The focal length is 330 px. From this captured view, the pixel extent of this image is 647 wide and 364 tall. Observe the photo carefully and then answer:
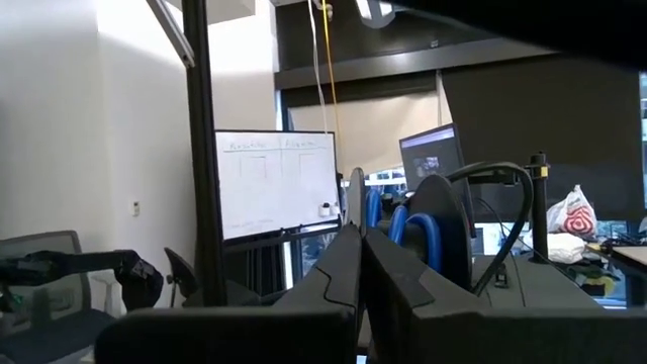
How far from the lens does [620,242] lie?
2083mm

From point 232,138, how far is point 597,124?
3.225m

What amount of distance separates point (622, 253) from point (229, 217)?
2714mm

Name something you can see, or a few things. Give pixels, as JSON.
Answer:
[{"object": "coil", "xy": [432, 239]}]

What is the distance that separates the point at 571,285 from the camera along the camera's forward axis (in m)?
0.975

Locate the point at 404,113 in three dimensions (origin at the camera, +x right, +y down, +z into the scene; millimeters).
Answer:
(784, -718, 3377)

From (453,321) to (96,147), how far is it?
118.47 inches

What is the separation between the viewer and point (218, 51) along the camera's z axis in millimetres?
3324

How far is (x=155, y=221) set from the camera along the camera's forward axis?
278.9 cm

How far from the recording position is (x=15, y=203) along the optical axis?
2589mm

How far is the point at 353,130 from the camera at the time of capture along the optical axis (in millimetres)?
3503

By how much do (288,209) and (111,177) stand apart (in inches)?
57.88

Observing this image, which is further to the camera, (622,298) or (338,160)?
(338,160)

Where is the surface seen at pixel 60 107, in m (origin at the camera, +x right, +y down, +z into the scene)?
(-2.082, -0.584, 2.496)

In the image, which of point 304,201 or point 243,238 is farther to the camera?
point 304,201

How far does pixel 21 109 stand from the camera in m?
2.559

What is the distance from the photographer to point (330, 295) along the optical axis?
6.1 cm
